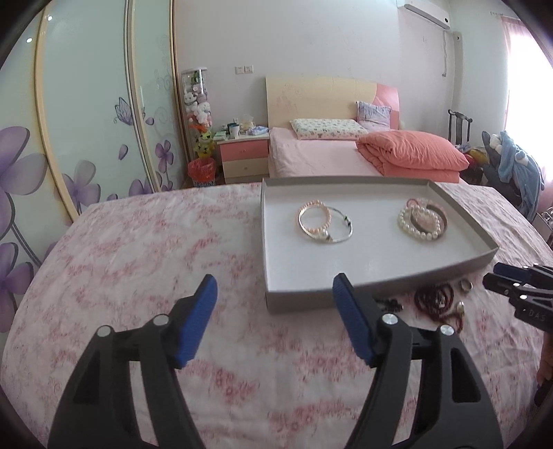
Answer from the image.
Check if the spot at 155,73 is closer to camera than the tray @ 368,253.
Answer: No.
